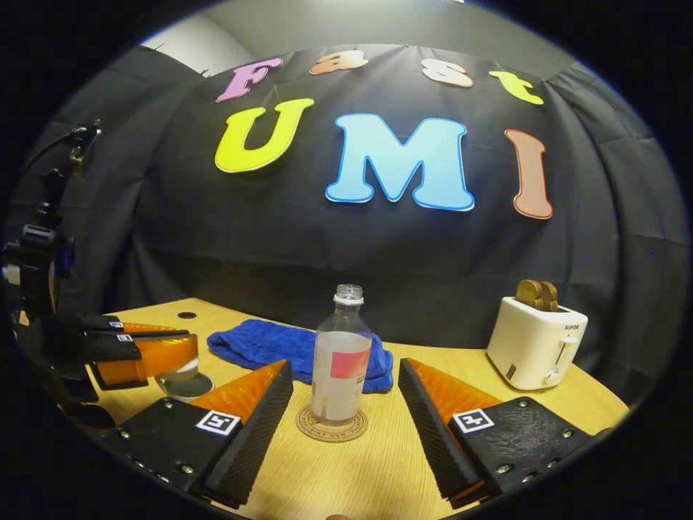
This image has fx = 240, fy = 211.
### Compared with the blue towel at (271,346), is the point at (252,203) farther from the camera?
yes

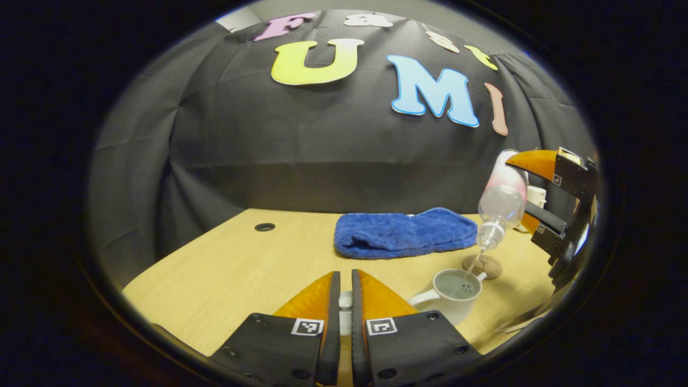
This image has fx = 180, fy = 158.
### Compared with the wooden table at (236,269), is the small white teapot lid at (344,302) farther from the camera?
no

